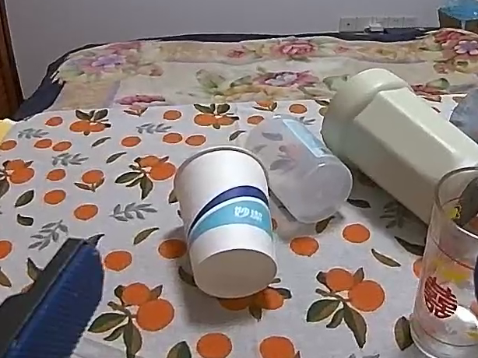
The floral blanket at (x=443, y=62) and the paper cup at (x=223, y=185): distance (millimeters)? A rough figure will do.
1242 mm.
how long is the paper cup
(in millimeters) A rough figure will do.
101 mm.
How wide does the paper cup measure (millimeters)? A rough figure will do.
55 mm.
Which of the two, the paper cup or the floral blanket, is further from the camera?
The floral blanket.
